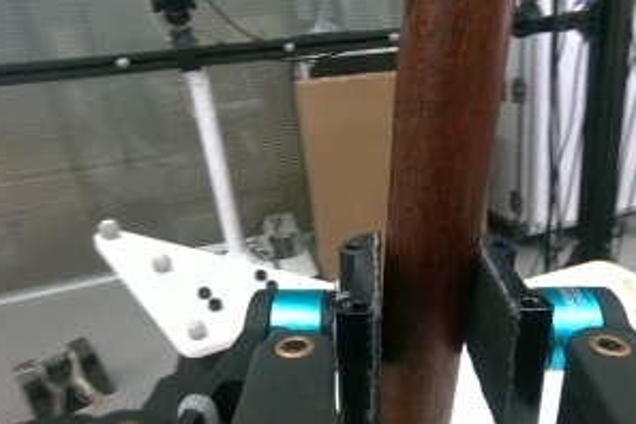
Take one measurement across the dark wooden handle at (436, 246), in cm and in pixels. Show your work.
Real span: about 1.8 cm
Endpoints: (387, 240), (476, 252)
Span in the image = sqrt((476 - 387)^2 + (252 - 240)^2) = 90 px
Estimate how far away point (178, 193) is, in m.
2.507
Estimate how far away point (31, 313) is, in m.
2.201
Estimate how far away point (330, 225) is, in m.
2.013
